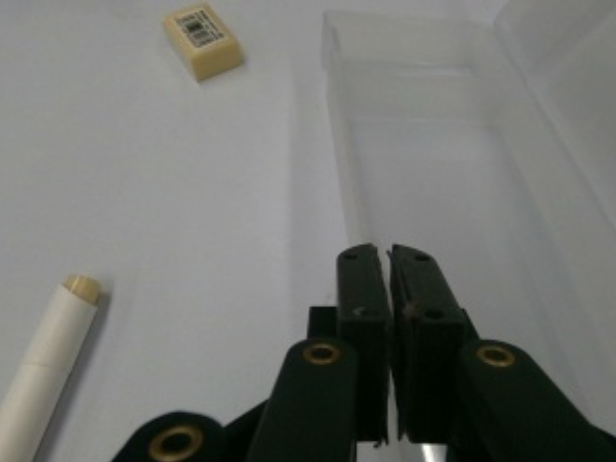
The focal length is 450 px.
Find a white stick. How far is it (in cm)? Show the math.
Position in the image: (3, 458)
Endpoints: (13, 382), (54, 402)
Apparent size = sqrt((54 - 13)^2 + (402 - 382)^2) = 46 px
Physical size: about 1.2 cm
Distance = focal length * physical size / apparent size = 450 * 1.2 / 46 = 11.7 cm
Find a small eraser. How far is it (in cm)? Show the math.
Position in the image: (204, 44)
Endpoints: (176, 53), (226, 28)
Apparent size = sqrt((226 - 176)^2 + (53 - 28)^2) = 56 px
Physical size: about 2.4 cm
Distance = focal length * physical size / apparent size = 450 * 2.4 / 56 = 19.3 cm
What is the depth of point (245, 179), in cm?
16.8
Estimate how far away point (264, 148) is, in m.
0.176
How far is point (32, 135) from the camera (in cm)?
17.8
